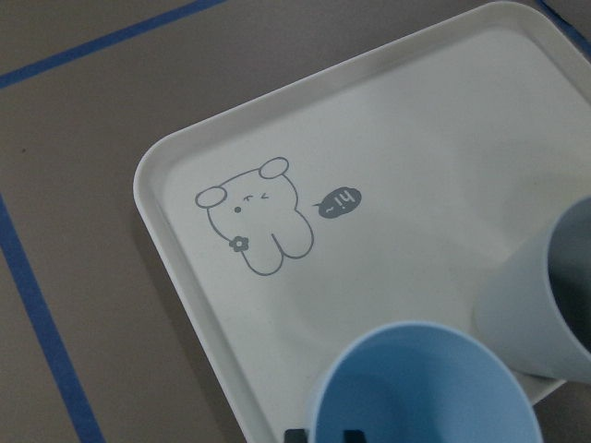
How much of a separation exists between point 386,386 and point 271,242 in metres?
0.096

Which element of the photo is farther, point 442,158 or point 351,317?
point 442,158

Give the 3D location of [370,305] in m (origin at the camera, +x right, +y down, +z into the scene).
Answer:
(0.041, 0.044, 0.234)

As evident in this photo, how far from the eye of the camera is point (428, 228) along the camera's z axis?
25.3 centimetres

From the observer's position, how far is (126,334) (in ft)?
0.723

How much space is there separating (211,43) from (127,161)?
101 millimetres

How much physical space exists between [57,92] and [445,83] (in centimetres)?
25.3

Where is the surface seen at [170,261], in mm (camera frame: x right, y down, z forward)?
(-68, 21, 234)

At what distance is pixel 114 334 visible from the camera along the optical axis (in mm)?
220

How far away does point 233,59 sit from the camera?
0.288 metres

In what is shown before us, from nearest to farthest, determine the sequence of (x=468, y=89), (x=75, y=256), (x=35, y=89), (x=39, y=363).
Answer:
(x=39, y=363), (x=75, y=256), (x=35, y=89), (x=468, y=89)

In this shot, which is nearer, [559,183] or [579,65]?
[559,183]

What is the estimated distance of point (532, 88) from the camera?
29.5cm

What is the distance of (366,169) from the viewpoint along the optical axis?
26.4 centimetres

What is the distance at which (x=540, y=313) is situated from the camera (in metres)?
0.170

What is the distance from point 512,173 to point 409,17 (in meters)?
0.137

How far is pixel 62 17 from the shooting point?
29.0cm

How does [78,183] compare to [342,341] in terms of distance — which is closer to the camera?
[342,341]

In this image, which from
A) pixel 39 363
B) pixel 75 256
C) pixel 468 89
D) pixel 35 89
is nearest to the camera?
pixel 39 363

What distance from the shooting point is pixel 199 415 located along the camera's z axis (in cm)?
21.0

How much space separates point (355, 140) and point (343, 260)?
7.9cm

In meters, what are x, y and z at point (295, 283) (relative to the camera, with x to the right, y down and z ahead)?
(0.000, 0.033, 0.235)
